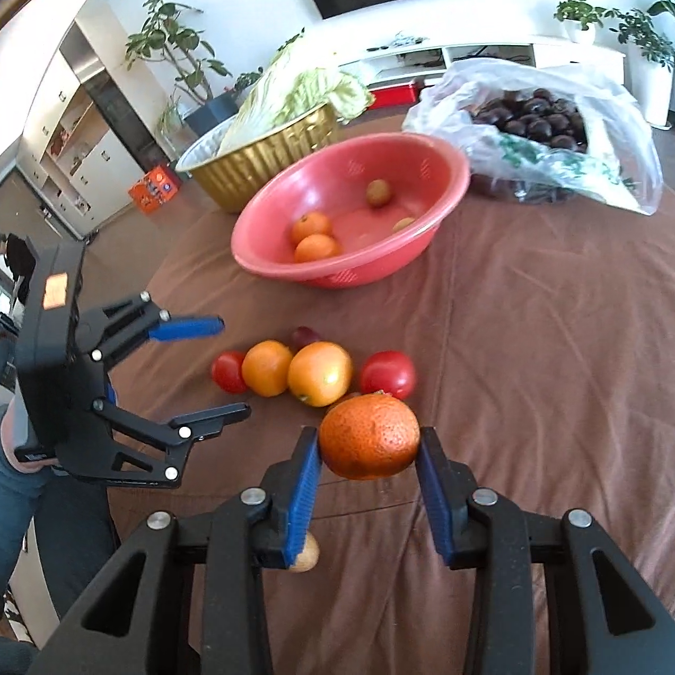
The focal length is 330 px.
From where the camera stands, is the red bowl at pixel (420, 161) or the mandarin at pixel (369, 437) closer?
The mandarin.

